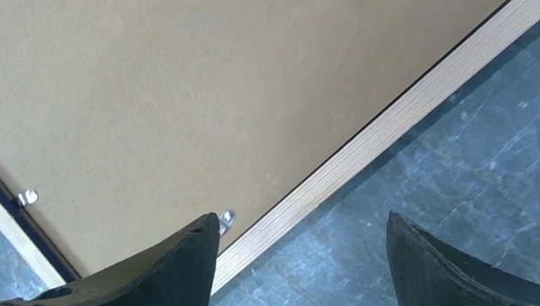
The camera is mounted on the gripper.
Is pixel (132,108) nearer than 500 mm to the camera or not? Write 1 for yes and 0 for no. 1
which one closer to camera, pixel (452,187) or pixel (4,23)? Pixel (452,187) sits closer.
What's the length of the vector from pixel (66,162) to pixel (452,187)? Best guess: 238 mm.
